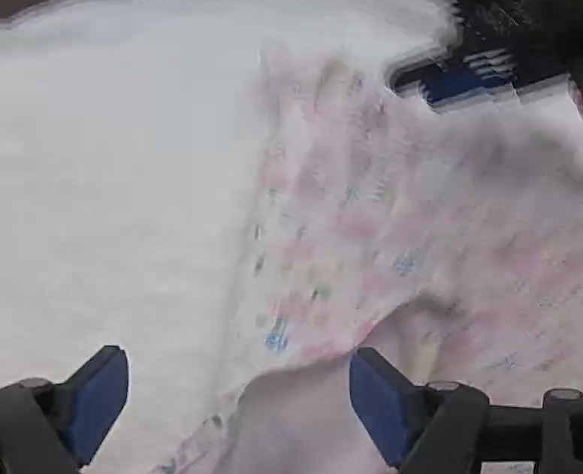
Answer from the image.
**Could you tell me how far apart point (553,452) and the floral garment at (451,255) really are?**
0.236 m

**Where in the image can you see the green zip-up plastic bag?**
I can't answer that: there isn't a green zip-up plastic bag in the photo.

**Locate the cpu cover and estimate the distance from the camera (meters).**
I can't find the cpu cover in this picture.

